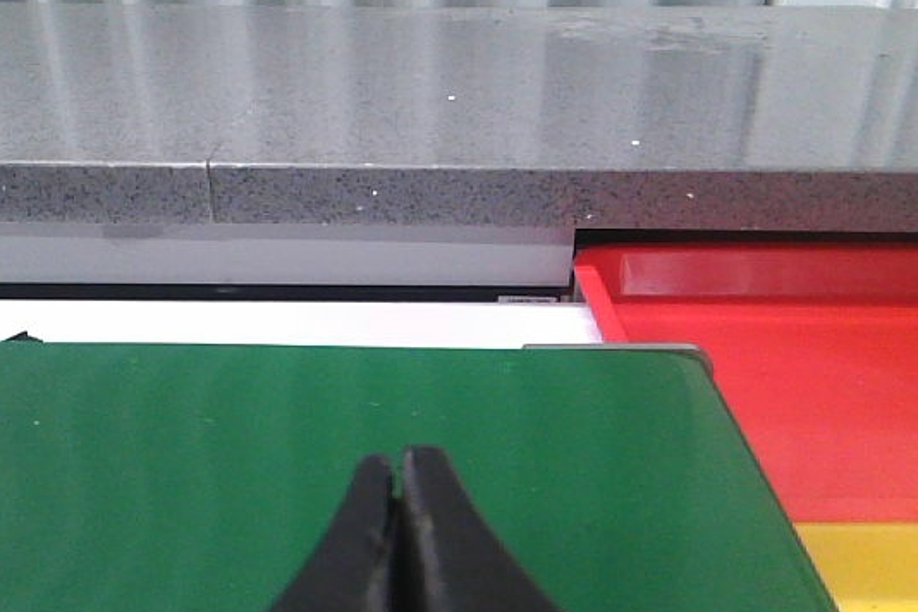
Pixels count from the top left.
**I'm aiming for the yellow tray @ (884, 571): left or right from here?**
right

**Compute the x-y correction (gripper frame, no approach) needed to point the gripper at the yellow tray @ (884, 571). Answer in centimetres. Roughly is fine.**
right: 18cm / down: 14cm

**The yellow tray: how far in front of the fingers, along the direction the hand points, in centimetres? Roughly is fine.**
17cm

